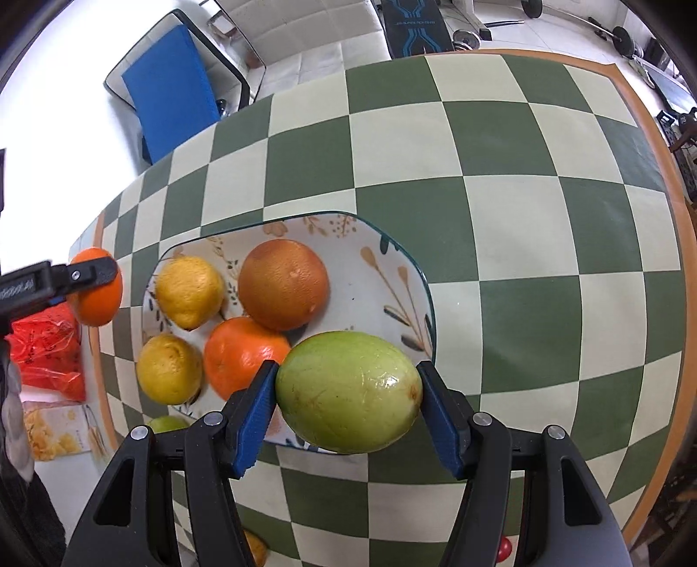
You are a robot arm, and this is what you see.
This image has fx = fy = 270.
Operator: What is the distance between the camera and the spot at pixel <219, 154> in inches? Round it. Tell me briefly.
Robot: Somewhere near 9 in.
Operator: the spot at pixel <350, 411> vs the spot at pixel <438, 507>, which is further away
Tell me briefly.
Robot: That would be the spot at pixel <438, 507>.
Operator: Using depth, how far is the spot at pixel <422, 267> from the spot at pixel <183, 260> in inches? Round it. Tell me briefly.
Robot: 7 in or so.
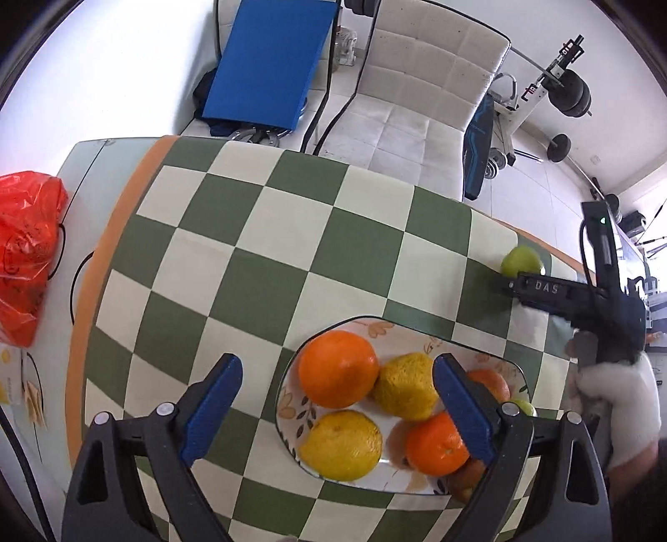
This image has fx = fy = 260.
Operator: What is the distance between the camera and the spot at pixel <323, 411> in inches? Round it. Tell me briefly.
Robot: Somewhere near 8 in.
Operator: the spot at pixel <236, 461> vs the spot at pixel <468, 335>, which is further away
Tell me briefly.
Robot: That would be the spot at pixel <468, 335>.
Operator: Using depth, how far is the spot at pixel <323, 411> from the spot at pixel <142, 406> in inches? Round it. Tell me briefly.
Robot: 8 in or so.
